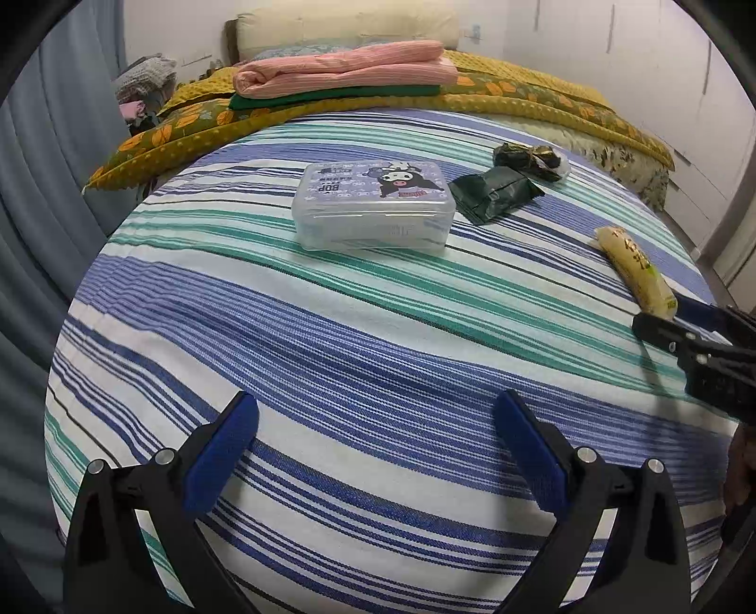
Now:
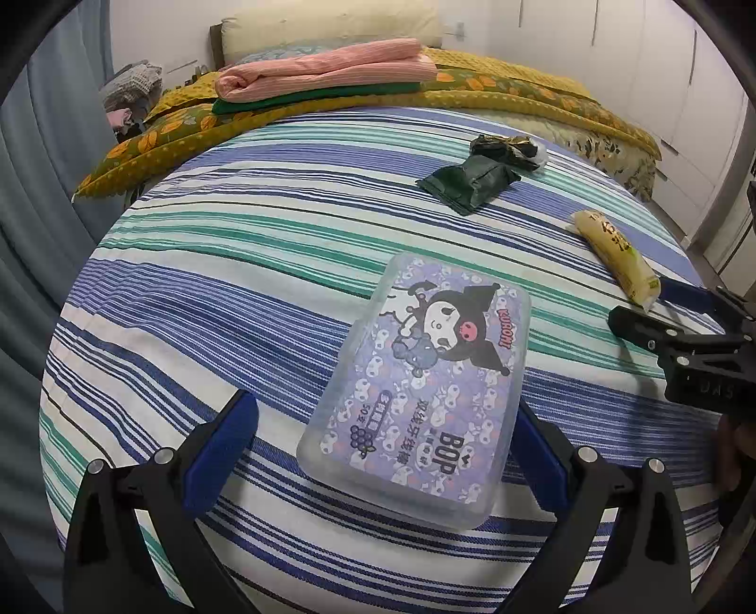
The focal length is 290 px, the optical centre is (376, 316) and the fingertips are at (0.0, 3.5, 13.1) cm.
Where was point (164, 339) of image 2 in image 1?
[175, 343]
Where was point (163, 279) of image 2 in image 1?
[177, 280]
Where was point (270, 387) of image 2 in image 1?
[277, 392]
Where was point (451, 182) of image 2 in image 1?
[470, 191]
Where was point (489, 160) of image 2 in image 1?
[512, 171]
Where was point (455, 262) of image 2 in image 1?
[477, 274]
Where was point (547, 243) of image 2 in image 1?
[570, 258]
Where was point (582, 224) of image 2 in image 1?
[605, 240]
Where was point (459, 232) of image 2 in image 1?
[484, 244]
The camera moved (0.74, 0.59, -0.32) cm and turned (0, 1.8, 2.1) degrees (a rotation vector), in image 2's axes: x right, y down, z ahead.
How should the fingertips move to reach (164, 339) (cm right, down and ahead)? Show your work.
Same point in image 1: (175, 343)
Lens distortion: too large to triangulate
Estimated depth ≈ 12.9 cm
Right of the camera ≈ -11.8 cm
Down from the camera ≈ 1.3 cm
Offset = (right, down, depth) - fingertips = (-11.8, 1.3, 12.9) - (0.0, 3.5, 13.1) = (-11.8, -2.2, -0.2) cm
Is that point where the fingertips would close? no
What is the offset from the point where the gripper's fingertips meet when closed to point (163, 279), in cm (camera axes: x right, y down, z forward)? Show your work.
Same point in image 1: (177, 280)
Lens distortion: too large to triangulate
Estimated depth ≈ 15.7 cm
Right of the camera ≈ -14.5 cm
Down from the camera ≈ -2.5 cm
Offset = (right, down, depth) - fingertips = (-14.5, -2.5, 15.7) - (0.0, 3.5, 13.1) = (-14.5, -6.0, 2.6) cm
Is that point where the fingertips would close? no
